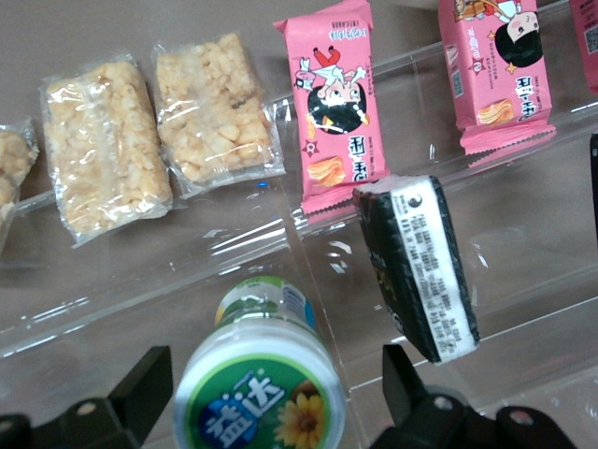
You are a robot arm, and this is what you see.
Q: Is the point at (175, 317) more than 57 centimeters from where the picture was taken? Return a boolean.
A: false
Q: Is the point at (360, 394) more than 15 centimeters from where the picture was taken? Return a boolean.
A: true
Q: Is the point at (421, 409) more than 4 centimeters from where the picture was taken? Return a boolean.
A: true
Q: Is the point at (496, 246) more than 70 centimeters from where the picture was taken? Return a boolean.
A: false
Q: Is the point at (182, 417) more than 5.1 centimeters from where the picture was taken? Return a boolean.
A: true
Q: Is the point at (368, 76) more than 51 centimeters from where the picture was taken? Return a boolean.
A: false
